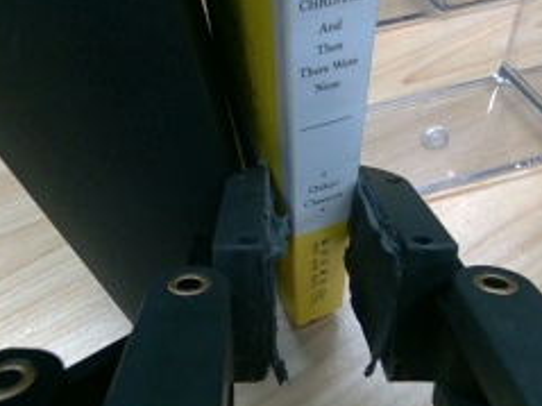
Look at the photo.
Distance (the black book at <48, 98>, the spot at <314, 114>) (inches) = 1.6
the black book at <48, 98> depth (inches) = 2.9
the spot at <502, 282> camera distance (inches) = 2.9
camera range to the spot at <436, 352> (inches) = 3.2
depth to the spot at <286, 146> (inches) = 3.2
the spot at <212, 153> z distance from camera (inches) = 3.3
